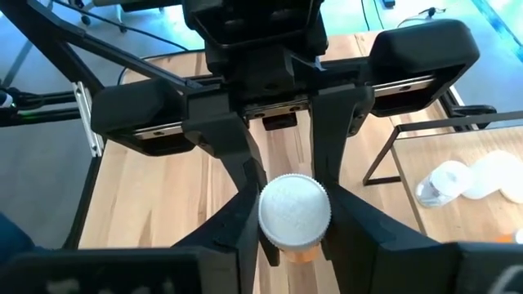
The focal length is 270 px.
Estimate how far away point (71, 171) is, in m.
1.480
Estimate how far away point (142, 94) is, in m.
0.117
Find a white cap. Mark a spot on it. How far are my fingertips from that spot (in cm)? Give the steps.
Where the fingertips would meet: at (292, 192), depth ≈ 10.9 cm
White cap: at (295, 205), depth ≈ 9.0 cm
Forward = object depth - fingertip depth = 9.0 - 10.9 = -1.9 cm
Right of the fingertips ≈ -0.1 cm
Down from the fingertips ≈ 0.1 cm
Straight-line distance = √(forward² + right² + down²) = √((-1.9)² + (-0.1)² + 0.1²) = 1.9 cm
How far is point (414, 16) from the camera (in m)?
1.963
